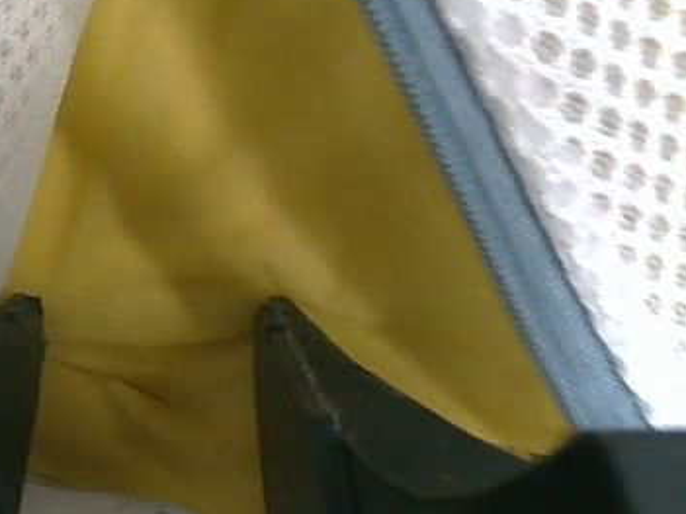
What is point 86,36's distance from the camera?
0.405 feet

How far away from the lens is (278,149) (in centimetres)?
13.4

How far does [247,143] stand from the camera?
0.438 feet

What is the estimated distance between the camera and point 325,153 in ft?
0.435

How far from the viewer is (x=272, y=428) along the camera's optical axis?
12.9 centimetres

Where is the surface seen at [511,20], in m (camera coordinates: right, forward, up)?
(0.016, 0.084, 0.023)

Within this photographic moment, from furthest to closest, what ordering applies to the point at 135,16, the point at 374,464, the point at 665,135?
the point at 135,16 → the point at 665,135 → the point at 374,464

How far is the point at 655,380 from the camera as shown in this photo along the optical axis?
0.099m

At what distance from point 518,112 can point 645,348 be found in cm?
3.0

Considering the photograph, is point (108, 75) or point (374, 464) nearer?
point (374, 464)

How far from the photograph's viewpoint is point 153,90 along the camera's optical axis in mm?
128

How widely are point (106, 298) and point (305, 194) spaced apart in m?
0.038

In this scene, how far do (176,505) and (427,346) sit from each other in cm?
4.8

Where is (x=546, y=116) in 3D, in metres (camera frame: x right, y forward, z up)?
(0.020, 0.088, 0.014)

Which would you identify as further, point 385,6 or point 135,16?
point 135,16

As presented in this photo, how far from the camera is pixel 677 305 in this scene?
10.0 cm

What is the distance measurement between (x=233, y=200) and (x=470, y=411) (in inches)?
1.94

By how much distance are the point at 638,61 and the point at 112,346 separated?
92mm

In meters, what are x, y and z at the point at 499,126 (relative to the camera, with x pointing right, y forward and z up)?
(0.015, 0.087, 0.013)

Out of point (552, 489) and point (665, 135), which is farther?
point (665, 135)

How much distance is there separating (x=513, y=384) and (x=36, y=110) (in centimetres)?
8.2

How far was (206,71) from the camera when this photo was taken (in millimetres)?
129

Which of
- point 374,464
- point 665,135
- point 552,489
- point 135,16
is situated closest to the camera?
point 552,489
